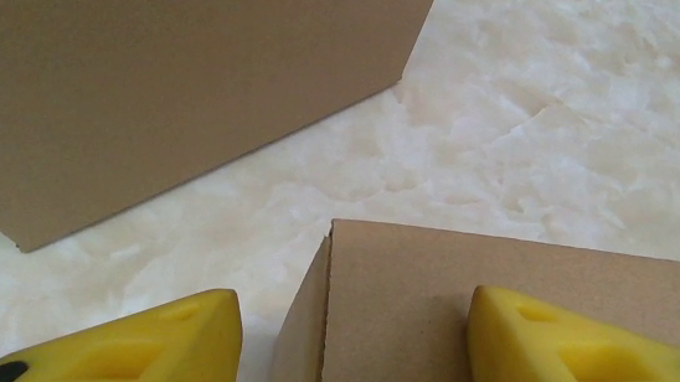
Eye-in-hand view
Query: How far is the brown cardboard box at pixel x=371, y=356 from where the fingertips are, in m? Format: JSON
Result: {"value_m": 0.008}
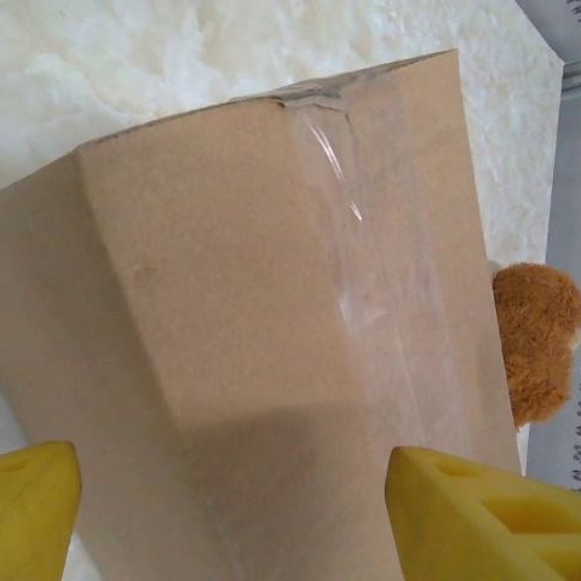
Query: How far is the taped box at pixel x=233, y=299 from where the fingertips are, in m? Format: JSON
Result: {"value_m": 0.033}
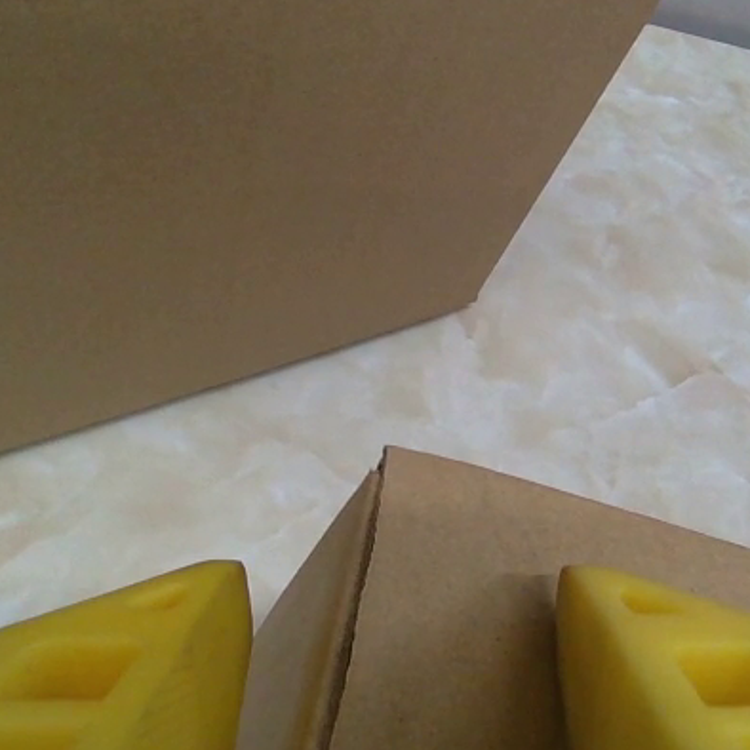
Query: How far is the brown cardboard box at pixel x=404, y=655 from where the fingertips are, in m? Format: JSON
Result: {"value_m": 0.008}
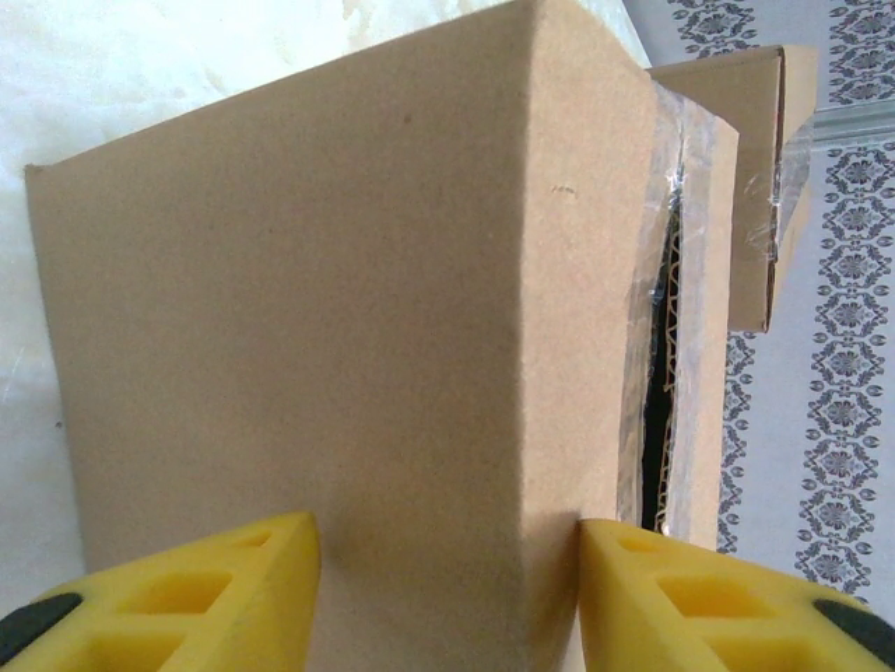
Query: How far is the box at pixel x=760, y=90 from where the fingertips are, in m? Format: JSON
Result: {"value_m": 0.250}
